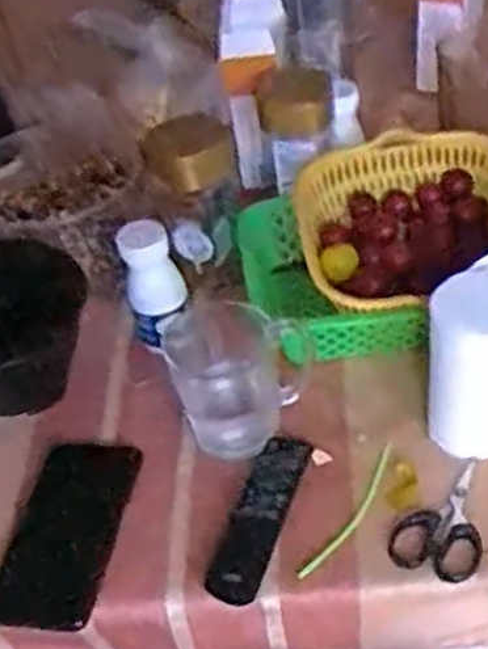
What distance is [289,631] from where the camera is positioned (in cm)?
64.1

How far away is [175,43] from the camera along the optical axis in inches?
40.17

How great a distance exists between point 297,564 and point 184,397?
16.0 centimetres

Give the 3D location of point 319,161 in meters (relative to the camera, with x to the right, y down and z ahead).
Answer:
(0.068, -0.140, 0.839)

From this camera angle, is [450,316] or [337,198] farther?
[337,198]

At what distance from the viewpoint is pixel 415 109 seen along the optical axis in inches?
42.09

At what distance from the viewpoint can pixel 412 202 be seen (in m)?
0.847

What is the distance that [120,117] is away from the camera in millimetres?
1036

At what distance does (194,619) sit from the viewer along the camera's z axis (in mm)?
628

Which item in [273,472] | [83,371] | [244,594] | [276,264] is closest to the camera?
[244,594]

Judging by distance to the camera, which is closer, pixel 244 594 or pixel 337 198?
pixel 244 594

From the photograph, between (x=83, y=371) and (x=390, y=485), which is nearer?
(x=390, y=485)

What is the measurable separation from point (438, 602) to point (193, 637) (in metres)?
0.181

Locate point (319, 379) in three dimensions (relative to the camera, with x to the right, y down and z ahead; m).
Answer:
(0.063, 0.046, 0.758)

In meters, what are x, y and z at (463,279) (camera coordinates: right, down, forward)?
(0.156, -0.031, 0.650)

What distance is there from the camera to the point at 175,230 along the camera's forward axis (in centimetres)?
83.0

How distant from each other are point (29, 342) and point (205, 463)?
186mm

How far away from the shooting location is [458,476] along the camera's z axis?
665mm

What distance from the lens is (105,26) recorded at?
1087mm

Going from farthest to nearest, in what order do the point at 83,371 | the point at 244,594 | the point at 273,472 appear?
the point at 83,371 > the point at 273,472 > the point at 244,594

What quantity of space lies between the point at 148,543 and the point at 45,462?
0.122m

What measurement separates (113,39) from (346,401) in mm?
523

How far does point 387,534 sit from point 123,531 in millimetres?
193
